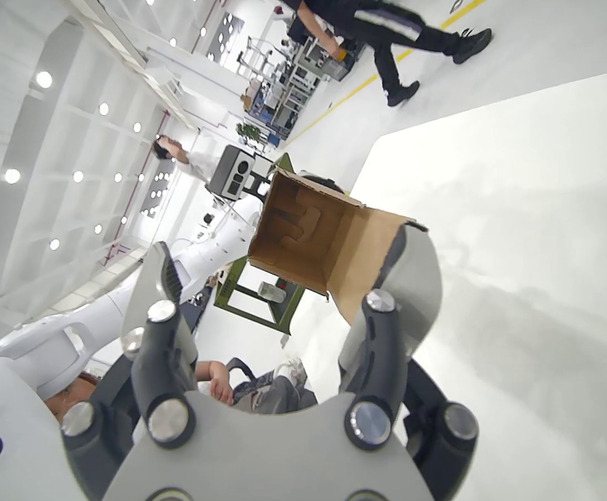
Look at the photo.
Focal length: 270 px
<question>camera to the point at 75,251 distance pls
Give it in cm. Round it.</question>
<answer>487</answer>
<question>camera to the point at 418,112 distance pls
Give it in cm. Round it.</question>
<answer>166</answer>
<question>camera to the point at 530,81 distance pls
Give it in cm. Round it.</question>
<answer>102</answer>
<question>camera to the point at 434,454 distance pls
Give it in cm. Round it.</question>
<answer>7</answer>
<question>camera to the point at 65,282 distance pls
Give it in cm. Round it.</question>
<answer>487</answer>
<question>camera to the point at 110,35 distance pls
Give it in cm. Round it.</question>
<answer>316</answer>
